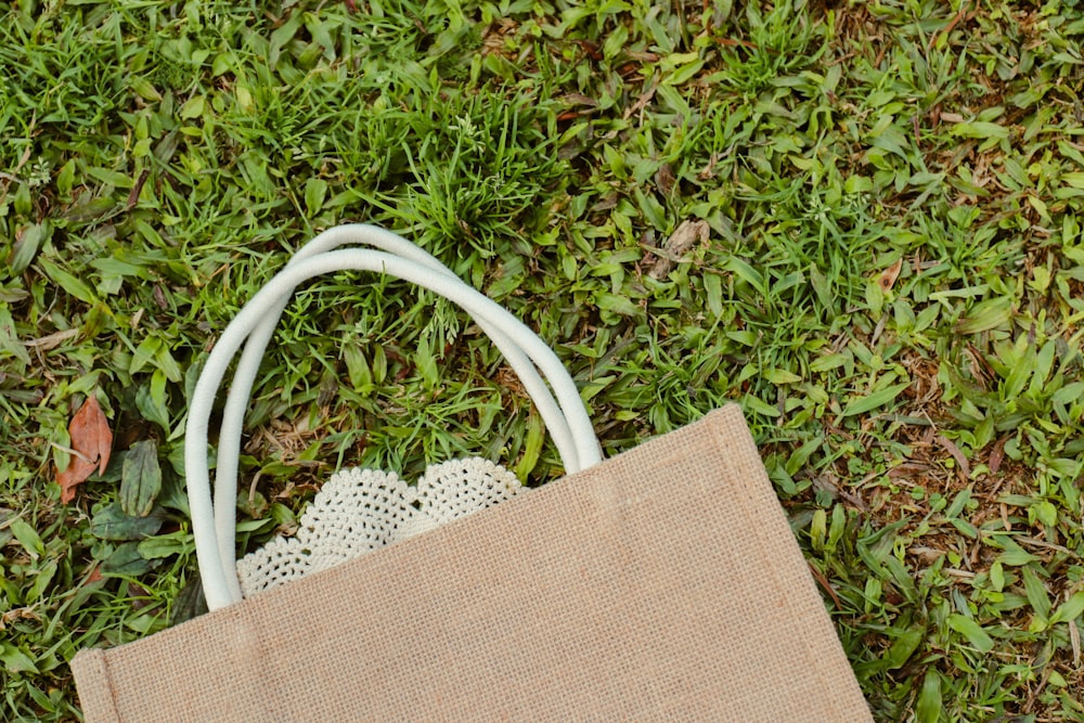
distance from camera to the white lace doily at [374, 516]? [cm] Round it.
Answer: From the viewpoint of this photo, the white lace doily at [374, 516] is 64 centimetres away.
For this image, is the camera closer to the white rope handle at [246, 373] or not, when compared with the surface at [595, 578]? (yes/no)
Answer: No
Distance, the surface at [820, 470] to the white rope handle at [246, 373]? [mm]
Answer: Straight-line distance, the surface at [820, 470] to the white rope handle at [246, 373]: 302 millimetres.
